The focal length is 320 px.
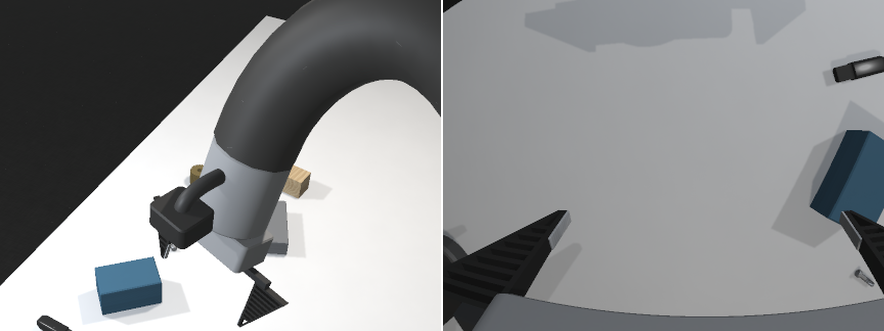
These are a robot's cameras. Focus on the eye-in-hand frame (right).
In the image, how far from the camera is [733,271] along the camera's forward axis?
25.7 centimetres

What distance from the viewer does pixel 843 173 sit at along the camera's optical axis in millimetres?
212

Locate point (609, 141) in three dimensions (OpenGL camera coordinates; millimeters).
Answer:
(-44, 18, -250)

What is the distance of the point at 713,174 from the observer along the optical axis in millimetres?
248

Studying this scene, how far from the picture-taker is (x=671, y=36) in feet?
0.78

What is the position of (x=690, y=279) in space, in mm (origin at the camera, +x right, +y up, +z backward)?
(21, -98, -261)

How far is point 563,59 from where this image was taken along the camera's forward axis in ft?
0.80

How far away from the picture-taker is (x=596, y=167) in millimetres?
254

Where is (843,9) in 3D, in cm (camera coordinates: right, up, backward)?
(15.6, 13.6, -22.2)

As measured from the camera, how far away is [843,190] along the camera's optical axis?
0.20 m

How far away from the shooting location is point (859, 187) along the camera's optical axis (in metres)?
0.20

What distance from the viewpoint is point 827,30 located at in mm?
226

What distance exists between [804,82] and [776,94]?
27 millimetres

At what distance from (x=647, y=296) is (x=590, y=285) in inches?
2.03

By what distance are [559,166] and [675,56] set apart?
0.426 feet
